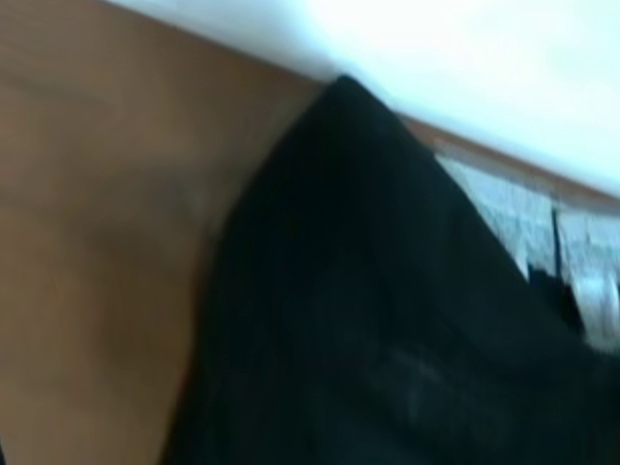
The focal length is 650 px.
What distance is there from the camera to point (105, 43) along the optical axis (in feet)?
1.14

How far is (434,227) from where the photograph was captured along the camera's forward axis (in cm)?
36.2

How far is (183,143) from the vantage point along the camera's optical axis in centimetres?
34.2

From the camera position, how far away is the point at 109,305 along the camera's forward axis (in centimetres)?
30.0

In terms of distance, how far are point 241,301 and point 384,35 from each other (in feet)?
0.53

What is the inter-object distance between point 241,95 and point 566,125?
19.4 centimetres

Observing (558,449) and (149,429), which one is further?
(558,449)

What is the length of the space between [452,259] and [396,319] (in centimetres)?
4.8

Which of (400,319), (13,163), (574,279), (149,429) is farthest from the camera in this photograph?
(574,279)

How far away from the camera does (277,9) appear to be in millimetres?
350

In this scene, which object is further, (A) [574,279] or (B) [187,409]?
(A) [574,279]

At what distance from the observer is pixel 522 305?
0.36 m

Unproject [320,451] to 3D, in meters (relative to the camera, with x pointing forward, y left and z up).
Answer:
(0.305, -0.005, -0.102)

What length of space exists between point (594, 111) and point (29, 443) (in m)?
0.34

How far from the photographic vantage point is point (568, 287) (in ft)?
1.26

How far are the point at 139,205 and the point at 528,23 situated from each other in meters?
0.21

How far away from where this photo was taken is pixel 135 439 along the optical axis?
11.16 inches

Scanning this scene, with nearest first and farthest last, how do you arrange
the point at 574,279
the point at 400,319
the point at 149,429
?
the point at 149,429 < the point at 400,319 < the point at 574,279

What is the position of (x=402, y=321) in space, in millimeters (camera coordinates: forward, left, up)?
(341, -48, -46)

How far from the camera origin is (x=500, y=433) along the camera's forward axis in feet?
1.11

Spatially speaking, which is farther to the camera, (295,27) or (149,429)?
(295,27)

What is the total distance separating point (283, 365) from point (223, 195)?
0.09 metres

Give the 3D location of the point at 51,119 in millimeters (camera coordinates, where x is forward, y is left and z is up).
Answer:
(323, 129, 57)
